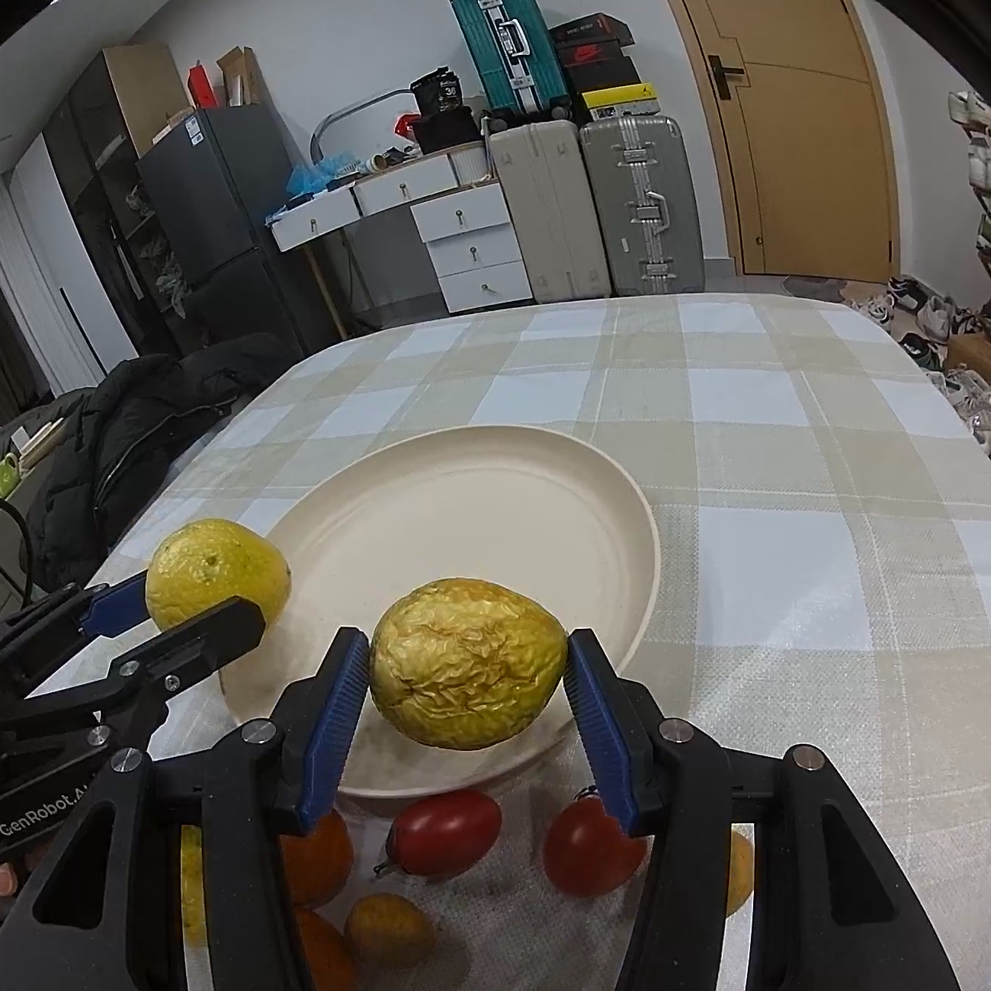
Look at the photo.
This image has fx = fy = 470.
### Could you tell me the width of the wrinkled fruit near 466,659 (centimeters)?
4.7

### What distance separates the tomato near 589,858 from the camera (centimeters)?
10.0

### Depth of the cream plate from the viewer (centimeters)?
23.9

